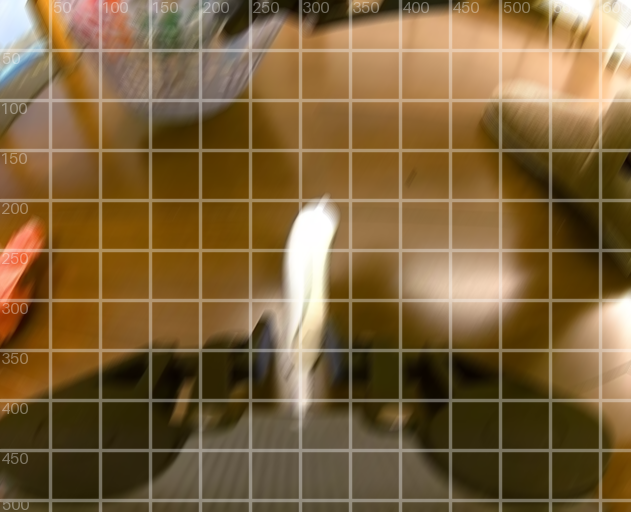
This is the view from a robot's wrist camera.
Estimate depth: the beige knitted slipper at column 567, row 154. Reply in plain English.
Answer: The beige knitted slipper at column 567, row 154 sits about 20.8cm away.
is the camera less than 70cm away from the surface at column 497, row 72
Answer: Yep
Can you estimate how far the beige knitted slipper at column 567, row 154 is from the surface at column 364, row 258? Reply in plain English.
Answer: Somewhere around 21.7cm.
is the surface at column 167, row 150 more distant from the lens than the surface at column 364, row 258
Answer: Yep
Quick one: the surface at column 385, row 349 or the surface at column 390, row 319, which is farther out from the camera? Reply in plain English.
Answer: Farther: the surface at column 390, row 319
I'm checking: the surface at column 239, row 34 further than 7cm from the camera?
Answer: Yep
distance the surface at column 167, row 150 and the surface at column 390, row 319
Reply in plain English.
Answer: Roughly 22.7cm in a straight line.
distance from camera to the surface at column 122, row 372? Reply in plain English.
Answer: Depth: 7.4cm.
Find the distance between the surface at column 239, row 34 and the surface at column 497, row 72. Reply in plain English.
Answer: Roughly 46.6cm in a straight line.
